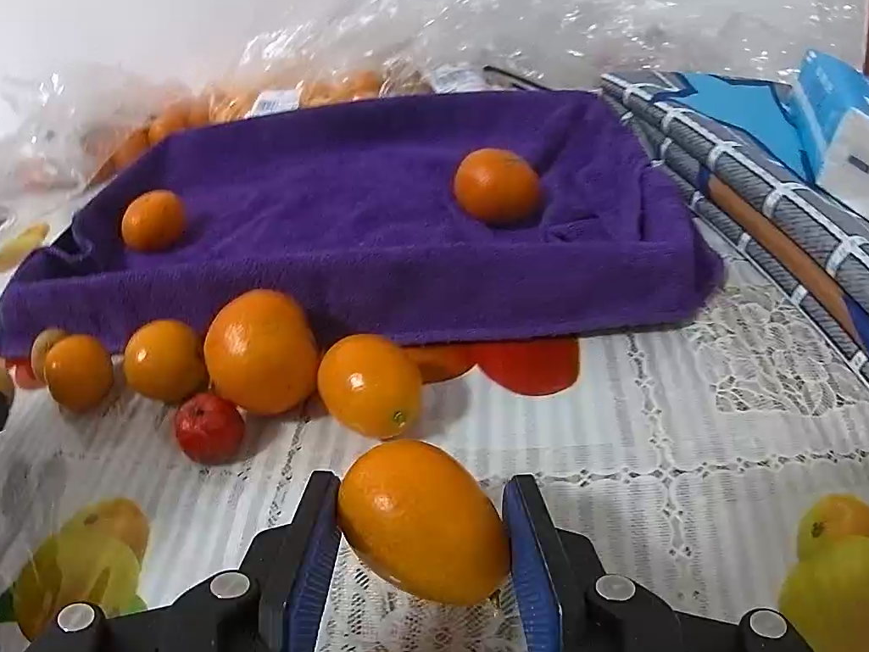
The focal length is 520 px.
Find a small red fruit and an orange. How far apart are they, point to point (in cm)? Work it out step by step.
Small red fruit: at (208, 426), depth ≈ 16.1 cm
Orange: at (415, 514), depth ≈ 9.7 cm
Gap in the image plane ≈ 7.0 cm
Depth gap = 16.1 - 9.7 = 6.4 cm
Straight-line distance = √(gap in the image plane² + depth gap²) = √(7.0² + 6.4²) = 9.5 cm
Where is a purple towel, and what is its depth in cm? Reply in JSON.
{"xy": [335, 208], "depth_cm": 28.3}
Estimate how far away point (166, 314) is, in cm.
20.2
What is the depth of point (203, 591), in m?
0.073
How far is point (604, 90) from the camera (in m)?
0.296
